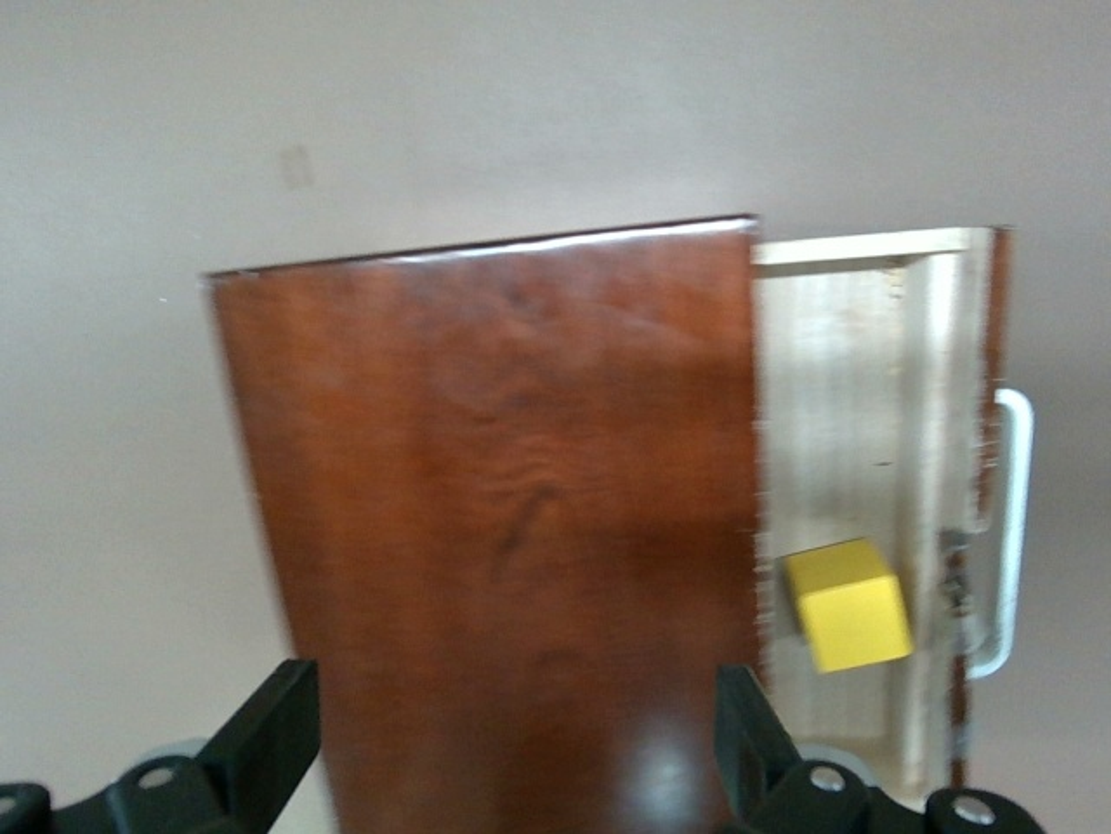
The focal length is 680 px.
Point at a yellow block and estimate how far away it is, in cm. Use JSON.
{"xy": [846, 591], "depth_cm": 34.9}
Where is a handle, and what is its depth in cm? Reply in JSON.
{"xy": [1012, 400], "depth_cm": 33.3}
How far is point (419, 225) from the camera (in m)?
0.507
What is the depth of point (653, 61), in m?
0.450
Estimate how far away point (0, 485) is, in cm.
64.0
